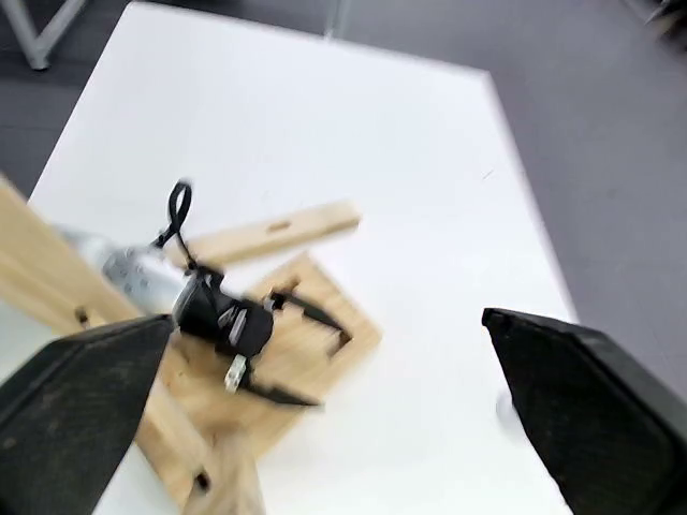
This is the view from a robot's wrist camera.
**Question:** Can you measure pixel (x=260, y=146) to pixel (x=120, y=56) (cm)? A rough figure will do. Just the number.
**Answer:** 26

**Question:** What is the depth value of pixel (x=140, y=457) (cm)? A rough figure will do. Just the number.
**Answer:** 28

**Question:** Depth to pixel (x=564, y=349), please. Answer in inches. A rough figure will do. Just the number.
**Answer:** 3

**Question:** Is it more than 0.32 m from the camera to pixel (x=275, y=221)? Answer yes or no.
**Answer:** Yes

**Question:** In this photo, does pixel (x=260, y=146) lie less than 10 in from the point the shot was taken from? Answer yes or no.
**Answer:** No

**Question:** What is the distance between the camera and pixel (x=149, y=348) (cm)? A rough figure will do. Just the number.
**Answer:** 9

